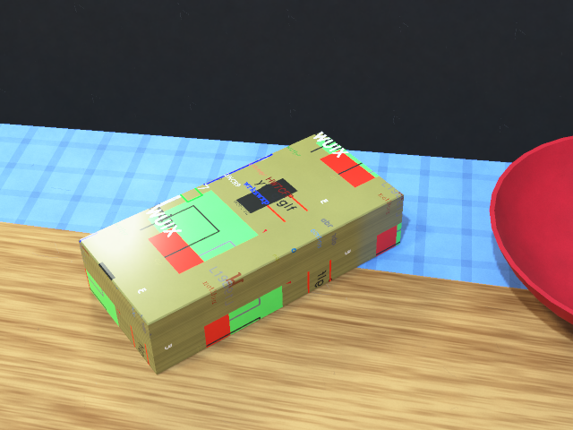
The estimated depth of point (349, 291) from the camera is 56.7 cm.
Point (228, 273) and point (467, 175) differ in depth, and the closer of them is point (228, 273).
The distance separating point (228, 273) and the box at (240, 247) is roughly 2.2 cm.
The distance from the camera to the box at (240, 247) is 53.6 cm.
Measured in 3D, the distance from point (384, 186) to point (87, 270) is 19.2 cm.
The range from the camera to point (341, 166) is 59.2 cm.
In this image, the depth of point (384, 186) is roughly 57.6 cm.
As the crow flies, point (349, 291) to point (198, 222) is 10.3 cm.
